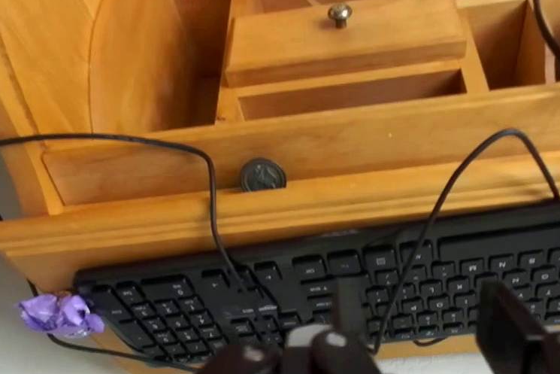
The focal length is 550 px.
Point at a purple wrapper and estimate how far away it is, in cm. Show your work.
Position in the image: (62, 314)
Edge pixels: (20, 314), (100, 316)
Size in pixels = sqrt((100 - 20)^2 + (316 - 314)^2) = 80 px
Physical size ≈ 6.2 cm
Distance = focal length * physical size / size in pixels = 550 * 6.2 / 80 = 42.6 cm
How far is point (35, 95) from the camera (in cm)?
38.2
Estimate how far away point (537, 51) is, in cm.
49.6
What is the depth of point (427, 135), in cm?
36.0
